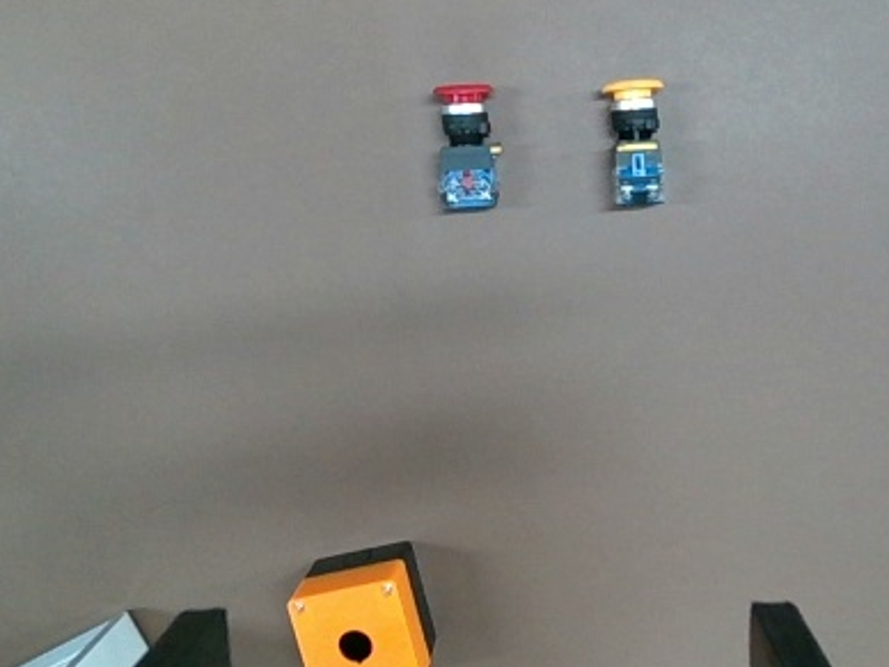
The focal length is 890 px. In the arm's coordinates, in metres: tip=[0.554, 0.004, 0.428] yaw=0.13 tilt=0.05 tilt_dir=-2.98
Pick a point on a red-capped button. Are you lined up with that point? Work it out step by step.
Red-capped button: pixel (459, 90)
Spot straight below the gripper: (557, 312)
Error right in the image ≈ -0.058 m
Error up in the image ≈ 0.143 m
Image right, in the arm's axes = (cos(yaw), sin(yaw)) = (cos(0.13), sin(0.13)) = (0.992, 0.130)
Image up, in the arm's axes = (-sin(yaw), cos(yaw)) = (-0.130, 0.992)
Move = error right × image right + error up × image up = -0.058 × (0.992, 0.130) + 0.143 × (-0.130, 0.992) = (-0.076, 0.134) m
Target = tip + move = (0.554, 0.004) + (-0.076, 0.134) = (0.478, 0.138) m
Length of the move = √((-0.076)² + 0.134²) = 0.154 m
Lined up (within 0.02 m)? 0.154 ≥ 0.02, so no
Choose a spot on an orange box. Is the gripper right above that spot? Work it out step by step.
Orange box: pixel (356, 610)
Spot straight below the gripper: (557, 312)
Error right in the image ≈ -0.130 m
Error up in the image ≈ -0.185 m
Image right, in the arm's axes = (cos(yaw), sin(yaw)) = (cos(0.13), sin(0.13)) = (0.992, 0.130)
Image up, in the arm's axes = (-sin(yaw), cos(yaw)) = (-0.130, 0.992)
Move = error right × image right + error up × image up = -0.130 × (0.992, 0.130) + (-0.185) × (-0.130, 0.992) = (-0.105, -0.200) m
Target = tip + move = (0.554, 0.004) + (-0.105, -0.200) = (0.449, -0.196) m
Length of the move = √((-0.105)² + (-0.200)²) = 0.226 m
Lined up (within 0.02 m)? 0.226 ≥ 0.02, so no
